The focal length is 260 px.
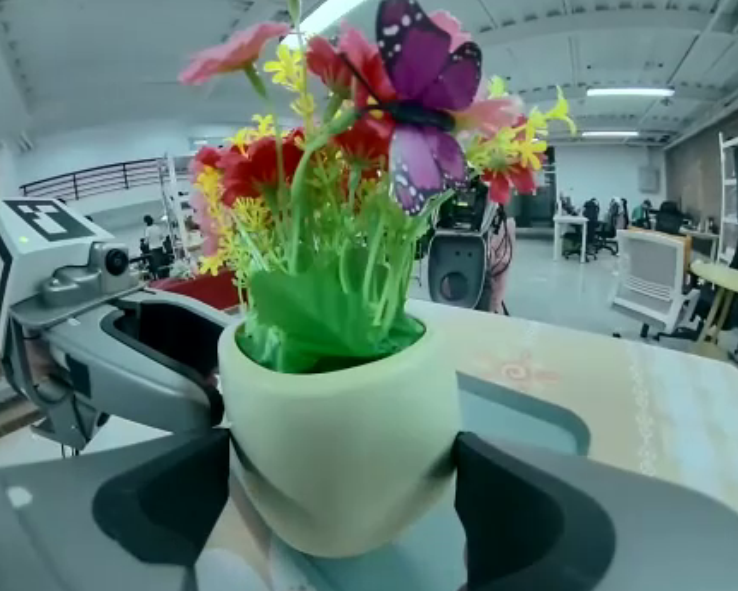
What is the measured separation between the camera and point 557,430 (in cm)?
20.1

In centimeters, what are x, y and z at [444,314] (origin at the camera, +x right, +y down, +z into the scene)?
(14.8, 3.6, 50.1)

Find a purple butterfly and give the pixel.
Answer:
(418, 60)

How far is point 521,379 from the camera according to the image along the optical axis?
0.936 ft

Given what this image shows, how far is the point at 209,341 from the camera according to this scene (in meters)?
0.167

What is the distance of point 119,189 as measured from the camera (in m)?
4.915

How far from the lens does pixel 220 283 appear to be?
163.7 centimetres

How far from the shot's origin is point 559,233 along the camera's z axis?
14.528 ft

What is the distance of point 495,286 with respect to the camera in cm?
178.6

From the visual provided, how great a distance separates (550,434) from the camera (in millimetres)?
199
